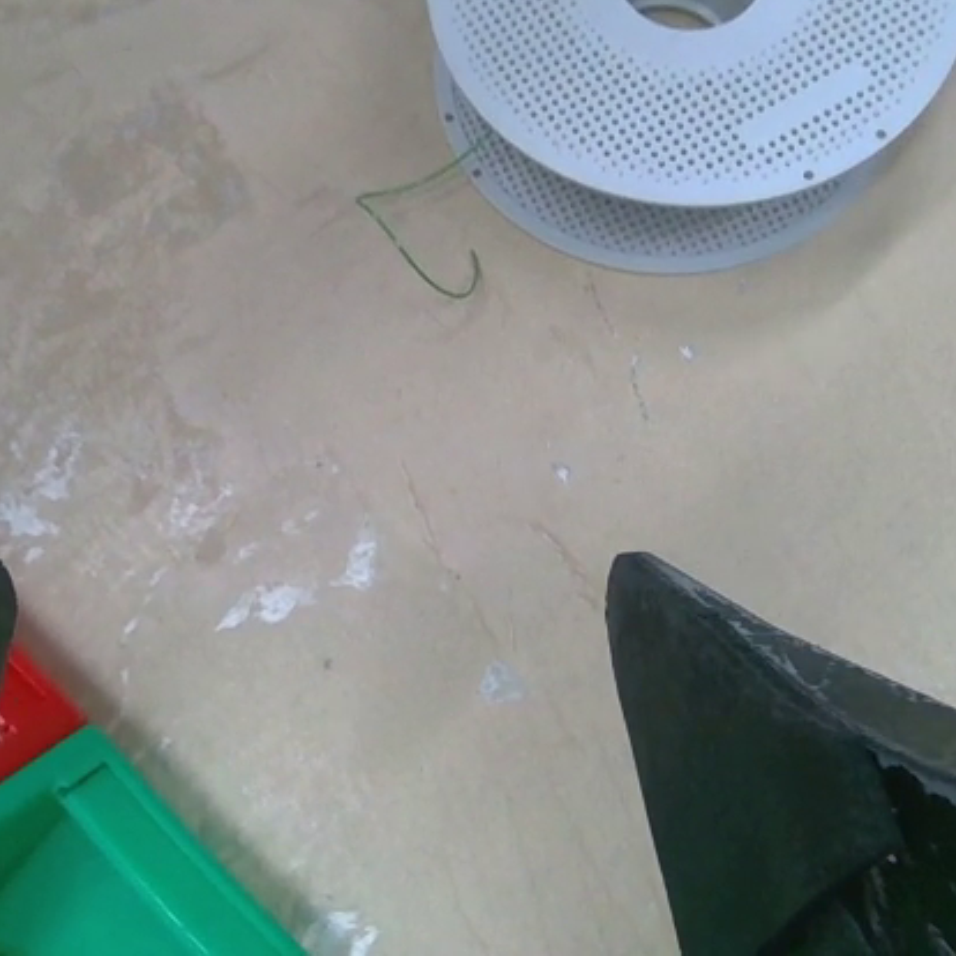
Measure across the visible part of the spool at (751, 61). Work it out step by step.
Real size ≈ 18.3 cm
Edges: (437, 61), (952, 61)
Size in pixels = 952 - 437 = 515 px
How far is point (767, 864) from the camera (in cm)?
9.2
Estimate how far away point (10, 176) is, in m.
0.462
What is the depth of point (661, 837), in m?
0.123
